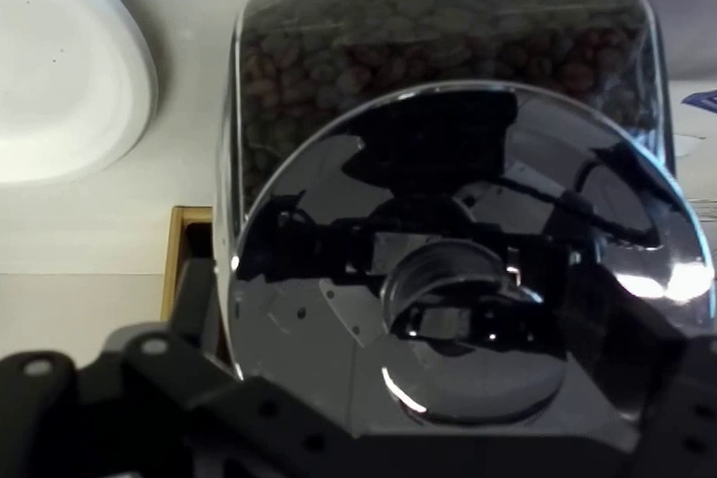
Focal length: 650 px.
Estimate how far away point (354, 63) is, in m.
0.193
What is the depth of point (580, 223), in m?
0.169
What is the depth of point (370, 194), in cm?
17.5
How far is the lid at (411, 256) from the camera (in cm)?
16.6
